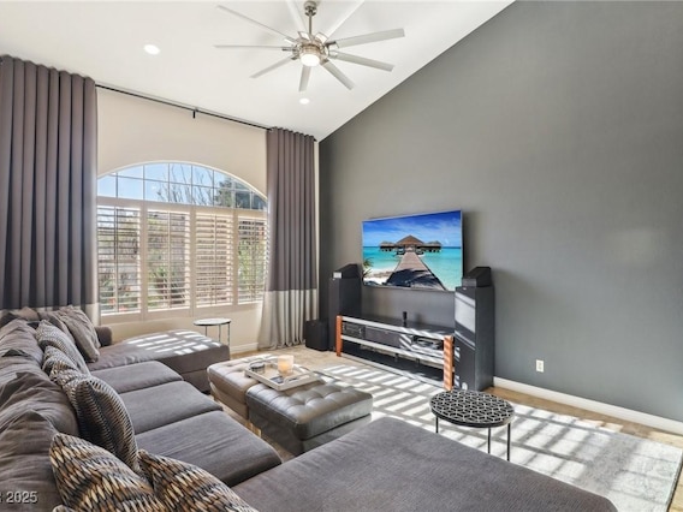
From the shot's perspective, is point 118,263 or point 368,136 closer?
point 118,263

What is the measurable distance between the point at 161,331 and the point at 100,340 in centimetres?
85

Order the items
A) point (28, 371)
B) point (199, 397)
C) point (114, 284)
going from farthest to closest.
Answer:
point (114, 284) → point (199, 397) → point (28, 371)

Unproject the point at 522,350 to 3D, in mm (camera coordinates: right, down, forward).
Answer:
(1782, 926, 3544)

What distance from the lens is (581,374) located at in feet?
10.4

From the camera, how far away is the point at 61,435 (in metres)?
0.96

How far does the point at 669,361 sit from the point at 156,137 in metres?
5.46

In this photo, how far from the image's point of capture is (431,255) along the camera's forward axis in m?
4.17

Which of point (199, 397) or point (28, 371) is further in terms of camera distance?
point (199, 397)

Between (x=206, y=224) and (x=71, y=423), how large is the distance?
3.88 meters

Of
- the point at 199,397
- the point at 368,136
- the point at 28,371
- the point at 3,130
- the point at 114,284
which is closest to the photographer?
the point at 28,371

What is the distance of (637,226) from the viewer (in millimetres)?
2866

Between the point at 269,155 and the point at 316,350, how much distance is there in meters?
2.83

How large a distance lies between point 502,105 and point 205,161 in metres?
3.59

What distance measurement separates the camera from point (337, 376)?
4.07 metres

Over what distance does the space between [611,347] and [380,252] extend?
2.63 meters

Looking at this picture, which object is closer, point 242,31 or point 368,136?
point 242,31

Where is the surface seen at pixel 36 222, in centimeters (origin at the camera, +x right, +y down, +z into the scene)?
(-285, -31, 355)

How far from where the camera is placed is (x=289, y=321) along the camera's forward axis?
5423mm

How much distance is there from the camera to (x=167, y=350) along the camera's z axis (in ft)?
11.4

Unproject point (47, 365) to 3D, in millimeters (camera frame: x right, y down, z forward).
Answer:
(-1354, 507, 1747)

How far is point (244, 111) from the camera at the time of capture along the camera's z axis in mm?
4795

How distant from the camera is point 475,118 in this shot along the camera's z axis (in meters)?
3.92
